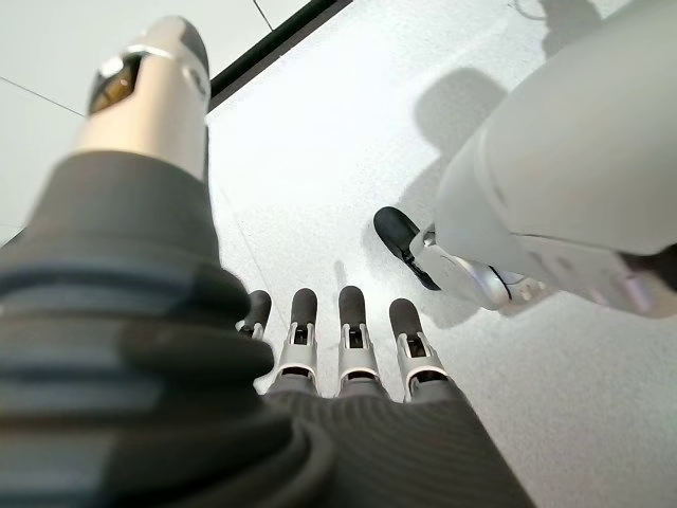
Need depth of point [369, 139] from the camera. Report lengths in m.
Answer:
0.634 m.
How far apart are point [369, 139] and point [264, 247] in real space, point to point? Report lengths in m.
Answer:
0.296 m.
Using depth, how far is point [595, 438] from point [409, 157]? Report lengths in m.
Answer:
0.543 m.
